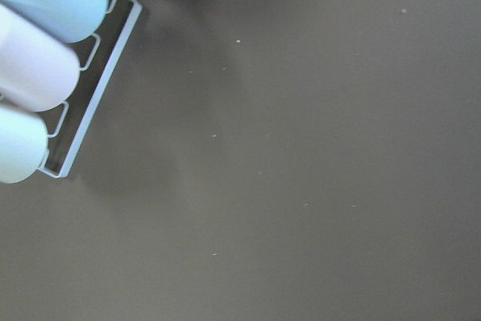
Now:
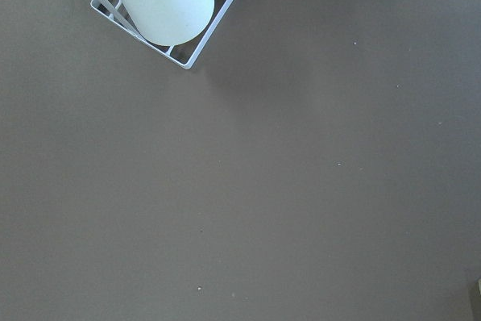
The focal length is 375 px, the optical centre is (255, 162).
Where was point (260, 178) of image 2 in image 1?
[143, 277]
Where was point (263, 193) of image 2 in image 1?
[146, 290]
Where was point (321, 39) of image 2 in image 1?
[183, 135]
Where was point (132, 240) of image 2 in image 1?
out of view
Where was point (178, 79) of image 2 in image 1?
[57, 188]
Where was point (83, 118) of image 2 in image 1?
out of view
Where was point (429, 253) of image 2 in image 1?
out of view
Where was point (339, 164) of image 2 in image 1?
[214, 255]
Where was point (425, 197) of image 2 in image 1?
[300, 279]
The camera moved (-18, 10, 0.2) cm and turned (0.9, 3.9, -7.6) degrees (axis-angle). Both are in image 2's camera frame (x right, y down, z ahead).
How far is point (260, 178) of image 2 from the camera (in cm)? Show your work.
Same point in image 1: (143, 277)
Lens distortion: small
With the camera's turn undone = (143, 277) rotated by (-0.9, -3.9, 7.6) degrees = (99, 268)
Disparity in x = 99 − 260 = -161 px
Pixels from centre = 99 − 255 = -156 px
Depth = (focal length × move right − pixels from centre × move ahead) ÷ disparity = (375 × (-18) − (-156) × 0.2) ÷ (-161) = (-6750 − (-31.2)) ÷ (-161) = -6718.8 ÷ (-161) = 41.7 cm
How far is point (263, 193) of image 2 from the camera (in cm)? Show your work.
Same point in image 1: (146, 290)
Lens distortion: small
With the camera's turn undone = (146, 290) rotated by (-0.9, -3.9, 7.6) degrees = (100, 282)
Disparity in x = 100 − 263 = -163 px
Pixels from centre = 100 − 255 = -155 px
Depth = (focal length × move right − pixels from centre × move ahead) ÷ disparity = (375 × (-18) − (-155) × 0.2) ÷ (-163) = (-6750 − (-31)) ÷ (-163) = -6719 ÷ (-163) = 41.2 cm
